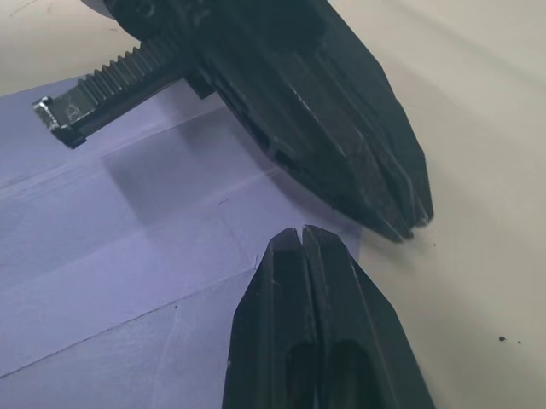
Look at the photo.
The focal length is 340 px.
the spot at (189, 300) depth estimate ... 92 mm
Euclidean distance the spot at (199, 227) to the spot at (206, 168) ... 24 mm
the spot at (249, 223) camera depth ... 105 mm
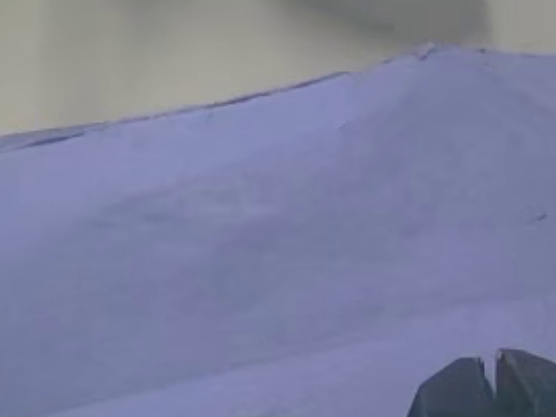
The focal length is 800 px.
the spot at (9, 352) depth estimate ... 122 mm
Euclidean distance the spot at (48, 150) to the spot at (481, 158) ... 74 mm
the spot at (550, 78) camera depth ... 128 mm
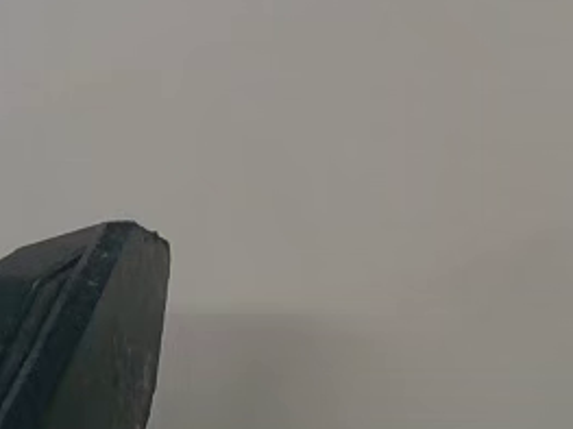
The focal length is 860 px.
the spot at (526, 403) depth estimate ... 99 mm
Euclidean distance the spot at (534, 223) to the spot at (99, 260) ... 62 mm
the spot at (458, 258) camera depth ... 115 mm
